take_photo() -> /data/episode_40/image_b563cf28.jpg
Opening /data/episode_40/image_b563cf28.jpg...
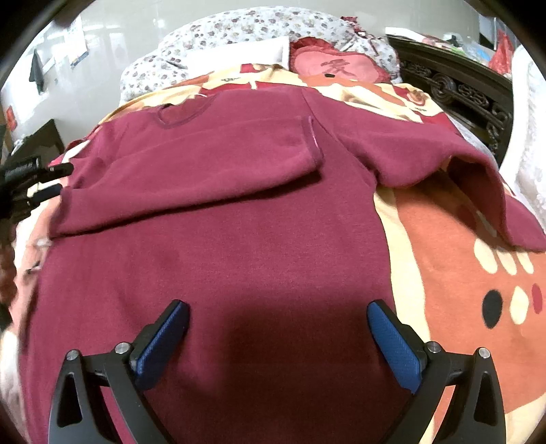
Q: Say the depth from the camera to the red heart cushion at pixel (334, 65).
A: 55.5 cm
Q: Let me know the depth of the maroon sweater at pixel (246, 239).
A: 12.7 cm
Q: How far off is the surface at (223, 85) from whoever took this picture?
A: 36.8 cm
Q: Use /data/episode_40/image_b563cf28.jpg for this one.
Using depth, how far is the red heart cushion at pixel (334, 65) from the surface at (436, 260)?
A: 80.3 cm
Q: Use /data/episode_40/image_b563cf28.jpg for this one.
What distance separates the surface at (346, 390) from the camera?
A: 7.9 cm
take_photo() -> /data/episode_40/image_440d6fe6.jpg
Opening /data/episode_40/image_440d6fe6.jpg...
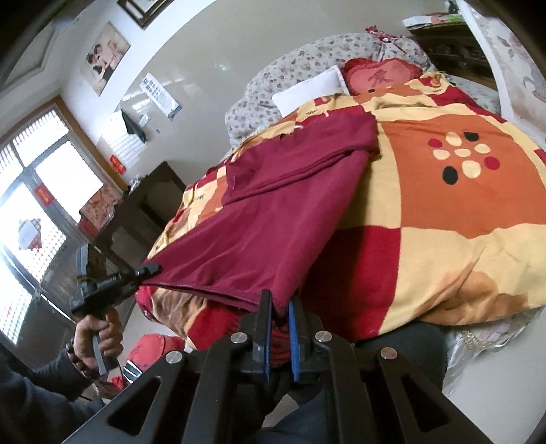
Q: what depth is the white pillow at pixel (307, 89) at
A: 87.1 cm
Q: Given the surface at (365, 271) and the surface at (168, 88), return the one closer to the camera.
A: the surface at (365, 271)
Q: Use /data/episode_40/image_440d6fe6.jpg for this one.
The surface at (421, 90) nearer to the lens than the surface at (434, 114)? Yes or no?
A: no
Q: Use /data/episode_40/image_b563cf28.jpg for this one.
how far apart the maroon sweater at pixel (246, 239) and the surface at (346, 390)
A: 10.2 cm
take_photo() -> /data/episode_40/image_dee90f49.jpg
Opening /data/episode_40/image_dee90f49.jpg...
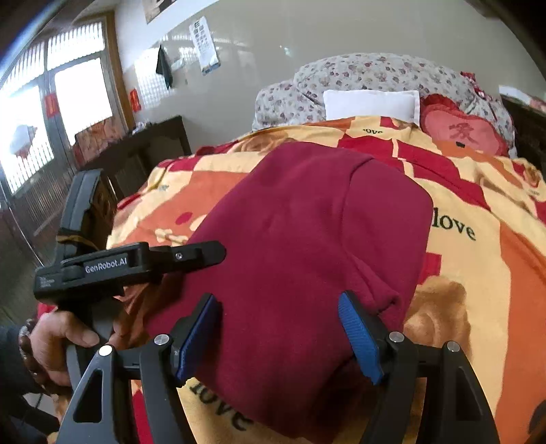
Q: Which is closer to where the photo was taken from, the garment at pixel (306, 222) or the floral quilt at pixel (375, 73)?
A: the garment
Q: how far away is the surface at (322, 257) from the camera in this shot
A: 13.1 cm
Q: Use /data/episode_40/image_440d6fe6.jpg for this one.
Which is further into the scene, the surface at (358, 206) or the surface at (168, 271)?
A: the surface at (168, 271)
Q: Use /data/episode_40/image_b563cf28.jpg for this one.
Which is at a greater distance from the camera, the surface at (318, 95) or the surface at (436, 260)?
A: the surface at (318, 95)
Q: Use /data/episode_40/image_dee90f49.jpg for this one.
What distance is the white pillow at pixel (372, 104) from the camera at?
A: 62.0 cm
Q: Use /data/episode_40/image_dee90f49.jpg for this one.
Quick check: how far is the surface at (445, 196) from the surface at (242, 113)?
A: 148.8 cm
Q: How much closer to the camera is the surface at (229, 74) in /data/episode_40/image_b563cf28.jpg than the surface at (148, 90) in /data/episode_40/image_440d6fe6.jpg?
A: 86.8 cm
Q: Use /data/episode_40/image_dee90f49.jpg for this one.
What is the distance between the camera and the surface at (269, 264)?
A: 13.8 cm
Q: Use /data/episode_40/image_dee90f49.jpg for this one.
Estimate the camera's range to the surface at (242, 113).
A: 130.3 cm
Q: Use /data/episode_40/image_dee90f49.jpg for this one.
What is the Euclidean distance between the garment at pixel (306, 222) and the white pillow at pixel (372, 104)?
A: 78.0 cm
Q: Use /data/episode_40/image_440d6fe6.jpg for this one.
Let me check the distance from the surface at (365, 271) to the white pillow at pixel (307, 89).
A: 105.9 cm
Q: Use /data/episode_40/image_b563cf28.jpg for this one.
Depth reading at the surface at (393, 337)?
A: 7.4 cm
